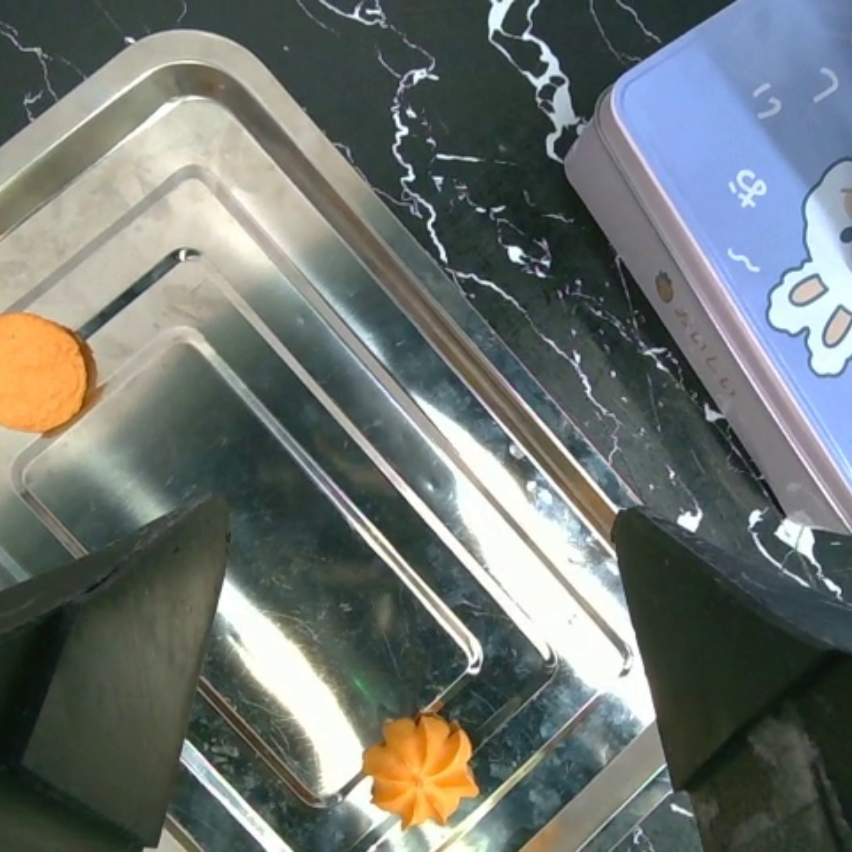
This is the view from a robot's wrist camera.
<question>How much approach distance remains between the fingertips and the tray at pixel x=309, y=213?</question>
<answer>About 15.7 centimeters</answer>
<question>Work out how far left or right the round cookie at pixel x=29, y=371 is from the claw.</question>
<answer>Left by 14.6 centimeters</answer>
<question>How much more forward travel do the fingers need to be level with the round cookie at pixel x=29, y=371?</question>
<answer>About 9.6 centimeters</answer>
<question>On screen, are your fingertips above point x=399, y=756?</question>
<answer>Yep</answer>
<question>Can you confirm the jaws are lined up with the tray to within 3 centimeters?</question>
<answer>Nope</answer>
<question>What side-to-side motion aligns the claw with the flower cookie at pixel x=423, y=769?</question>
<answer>Left by 0.2 centimeters</answer>
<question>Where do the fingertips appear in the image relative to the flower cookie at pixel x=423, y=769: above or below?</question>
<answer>Above</answer>
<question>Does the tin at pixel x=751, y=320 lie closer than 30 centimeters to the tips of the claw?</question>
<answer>Yep</answer>
